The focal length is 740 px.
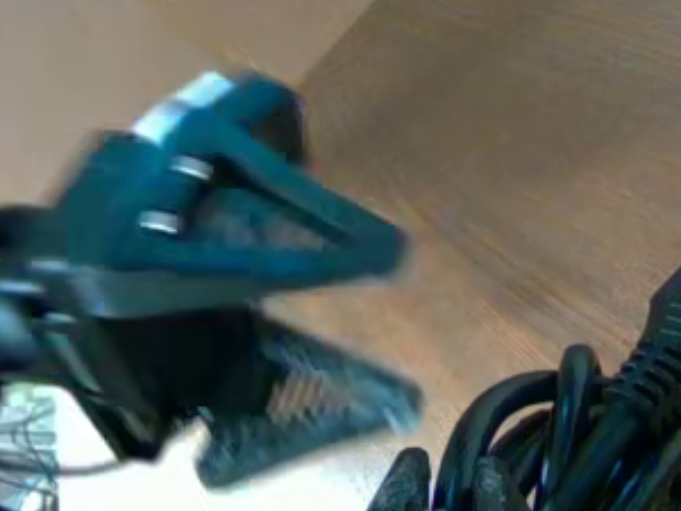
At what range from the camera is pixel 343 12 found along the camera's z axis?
827 mm

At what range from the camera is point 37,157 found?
78.4 cm

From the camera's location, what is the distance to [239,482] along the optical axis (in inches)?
10.36

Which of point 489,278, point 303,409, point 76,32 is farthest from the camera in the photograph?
point 76,32

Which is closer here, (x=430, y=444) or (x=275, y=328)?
(x=275, y=328)

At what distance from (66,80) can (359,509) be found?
54.1cm

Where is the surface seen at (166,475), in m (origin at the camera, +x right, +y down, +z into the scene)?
(-0.127, 0.165, 0.586)

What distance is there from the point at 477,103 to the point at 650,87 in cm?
15.9

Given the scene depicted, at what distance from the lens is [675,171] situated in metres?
0.391

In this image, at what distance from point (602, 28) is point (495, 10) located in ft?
0.478

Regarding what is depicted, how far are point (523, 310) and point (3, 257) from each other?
28.0 cm

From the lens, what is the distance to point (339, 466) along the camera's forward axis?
17.91 inches

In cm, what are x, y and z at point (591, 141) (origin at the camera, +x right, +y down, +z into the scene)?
(16.2, -7.3, 45.4)

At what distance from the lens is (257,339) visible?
286mm

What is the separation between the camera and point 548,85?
52.2cm

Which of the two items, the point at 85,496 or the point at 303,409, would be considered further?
the point at 85,496

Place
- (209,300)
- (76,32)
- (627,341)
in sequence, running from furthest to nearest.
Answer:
(76,32), (627,341), (209,300)

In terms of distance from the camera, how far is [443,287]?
478 mm

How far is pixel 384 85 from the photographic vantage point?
2.321 ft

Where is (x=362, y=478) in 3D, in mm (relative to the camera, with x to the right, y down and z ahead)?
(14, 129, 435)

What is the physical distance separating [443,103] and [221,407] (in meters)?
0.406

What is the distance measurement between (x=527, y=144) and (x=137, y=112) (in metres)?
0.456

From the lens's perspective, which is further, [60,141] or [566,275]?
[60,141]
